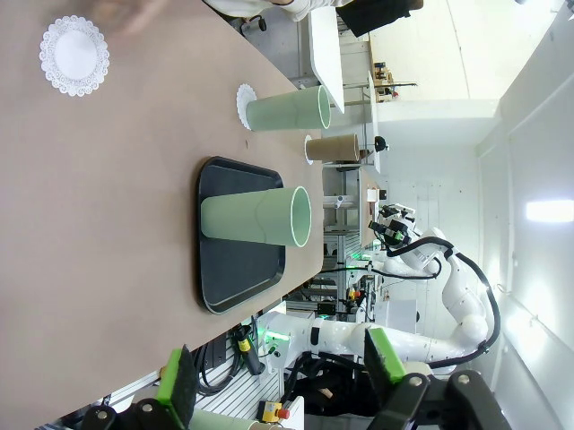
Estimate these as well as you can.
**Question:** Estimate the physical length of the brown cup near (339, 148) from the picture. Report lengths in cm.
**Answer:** 16.4 cm

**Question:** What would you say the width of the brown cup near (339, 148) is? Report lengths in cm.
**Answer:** 7.3 cm

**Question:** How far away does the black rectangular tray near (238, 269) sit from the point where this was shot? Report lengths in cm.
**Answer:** 61.6 cm

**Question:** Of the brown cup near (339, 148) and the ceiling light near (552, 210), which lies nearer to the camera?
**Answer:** the brown cup

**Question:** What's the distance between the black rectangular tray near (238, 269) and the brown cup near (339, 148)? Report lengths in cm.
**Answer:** 53.7 cm

